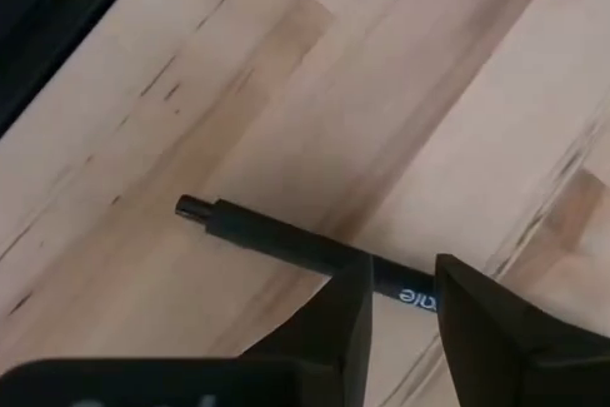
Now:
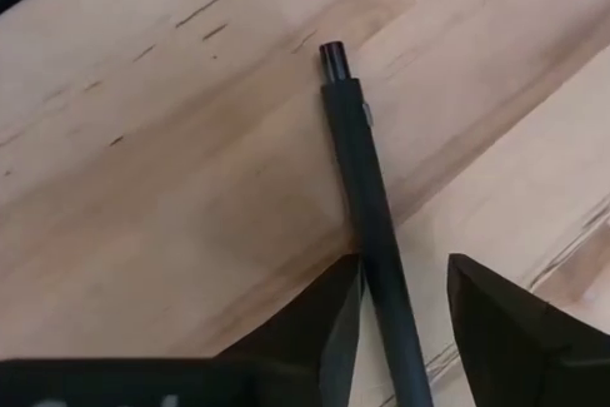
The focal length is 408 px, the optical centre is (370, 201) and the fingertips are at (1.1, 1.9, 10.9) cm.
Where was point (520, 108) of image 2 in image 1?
[459, 81]
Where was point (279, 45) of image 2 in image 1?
[227, 87]
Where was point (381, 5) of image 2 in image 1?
[306, 29]
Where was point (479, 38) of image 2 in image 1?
[402, 30]
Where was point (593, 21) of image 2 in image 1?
out of view
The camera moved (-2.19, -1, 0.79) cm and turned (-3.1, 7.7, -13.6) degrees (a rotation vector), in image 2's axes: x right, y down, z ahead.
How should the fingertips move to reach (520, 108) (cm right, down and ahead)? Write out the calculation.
Same point in image 1: (459, 81)
Lens distortion: small
Without the rotation = (459, 81) rotated by (3.1, -7.7, 13.6) degrees = (432, 78)
Disparity in x = 432 - 520 = -88 px
Pixels from centre = 432 - 370 = 62 px
Depth = (focal length * move right - pixels from centre * move ahead) / disparity = (408 * (-2.19) - 62 * 0.79) / (-88) = (-893.52 - 48.98) / (-88) = -942.5 / (-88) = 10.7 cm
Right of the camera = (x - centre x) * depth / focal length = (520 - 370) * 10.7 / 408 = 3.9 cm
Down from the camera = (y - centre y) * depth / focal length = (108 - 201) * 10.7 / 408 = -2.4 cm
From the fingertips = (right, down, depth) - fingertips = (3.9, -2.4, 10.7) - (1.1, 1.9, 10.9) = (2.8, -4.3, -0.2) cm
Would closing now pinch that exact spot? no
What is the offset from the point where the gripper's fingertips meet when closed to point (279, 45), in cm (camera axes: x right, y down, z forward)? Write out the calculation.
Same point in image 1: (227, 87)
Lens distortion: small
Without the rotation = (227, 87) rotated by (3.1, -7.7, 13.6) degrees = (196, 16)
Disparity in x = 196 - 279 = -83 px
Pixels from centre = 196 - 370 = -174 px
Depth = (focal length * move right - pixels from centre * move ahead) / disparity = (408 * (-2.19) - (-174) * 0.79) / (-83) = (-893.52 - (-137.46)) / (-83) = -756.06 / (-83) = 9.1 cm
Right of the camera = (x - centre x) * depth / focal length = (279 - 370) * 9.1 / 408 = -2.0 cm
Down from the camera = (y - centre y) * depth / focal length = (45 - 201) * 9.1 / 408 = -3.5 cm
From the fingertips = (right, down, depth) - fingertips = (-2.0, -3.5, 9.1) - (1.1, 1.9, 10.9) = (-3.1, -5.4, -1.8) cm
Would closing now pinch that exact spot? no
